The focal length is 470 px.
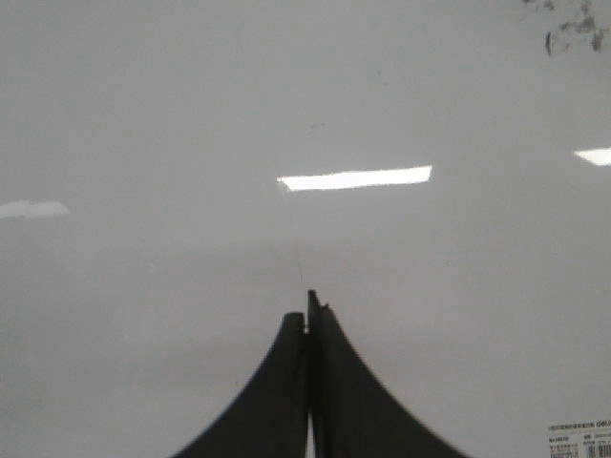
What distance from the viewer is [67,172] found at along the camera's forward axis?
12.90 inches

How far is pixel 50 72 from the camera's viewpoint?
329 millimetres

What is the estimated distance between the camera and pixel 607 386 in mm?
318

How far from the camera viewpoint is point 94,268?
1.073 feet

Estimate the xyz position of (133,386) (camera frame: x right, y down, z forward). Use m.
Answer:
(-0.117, 0.117, 0.328)

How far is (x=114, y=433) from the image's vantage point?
0.331 meters

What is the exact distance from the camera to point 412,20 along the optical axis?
12.38 inches

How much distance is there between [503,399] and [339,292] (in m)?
0.132

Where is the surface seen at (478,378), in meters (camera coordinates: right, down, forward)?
(0.119, 0.108, 0.320)

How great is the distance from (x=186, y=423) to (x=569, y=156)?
0.315m

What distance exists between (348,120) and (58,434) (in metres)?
0.297

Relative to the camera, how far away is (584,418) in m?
0.320

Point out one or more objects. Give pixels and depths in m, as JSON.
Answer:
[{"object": "printed label", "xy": [579, 438], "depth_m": 0.321}, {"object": "whiteboard", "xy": [191, 114], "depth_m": 0.322}]

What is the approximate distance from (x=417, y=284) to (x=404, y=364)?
56 millimetres

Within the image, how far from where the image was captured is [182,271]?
324 millimetres
